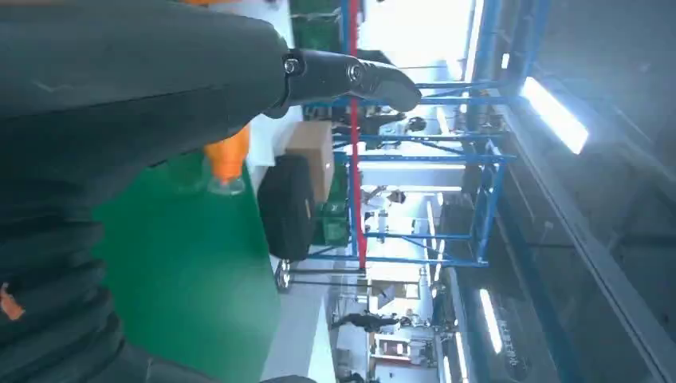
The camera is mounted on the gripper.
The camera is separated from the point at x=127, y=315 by 42.4 centimetres.
